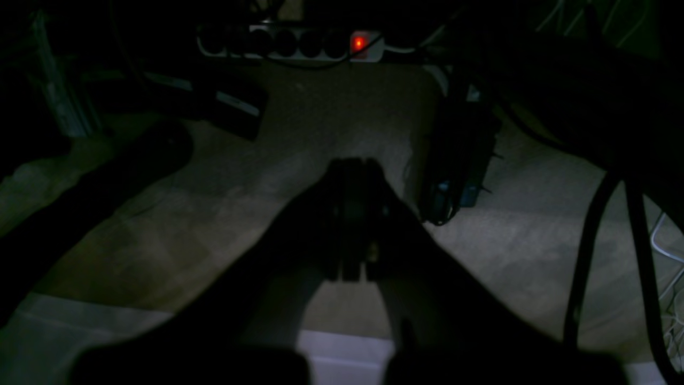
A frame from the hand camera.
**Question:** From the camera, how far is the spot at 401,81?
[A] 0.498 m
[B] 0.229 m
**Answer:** A

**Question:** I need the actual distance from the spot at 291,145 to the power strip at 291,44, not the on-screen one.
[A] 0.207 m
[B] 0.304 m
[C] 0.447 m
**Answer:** A

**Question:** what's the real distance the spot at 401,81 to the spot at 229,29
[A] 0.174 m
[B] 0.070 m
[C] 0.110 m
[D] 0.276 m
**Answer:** D

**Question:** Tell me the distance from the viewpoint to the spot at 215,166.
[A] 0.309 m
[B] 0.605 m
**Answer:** B

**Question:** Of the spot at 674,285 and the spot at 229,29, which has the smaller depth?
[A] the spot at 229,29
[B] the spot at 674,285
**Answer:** A

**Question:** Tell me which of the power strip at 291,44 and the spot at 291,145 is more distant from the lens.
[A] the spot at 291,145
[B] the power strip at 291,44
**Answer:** A

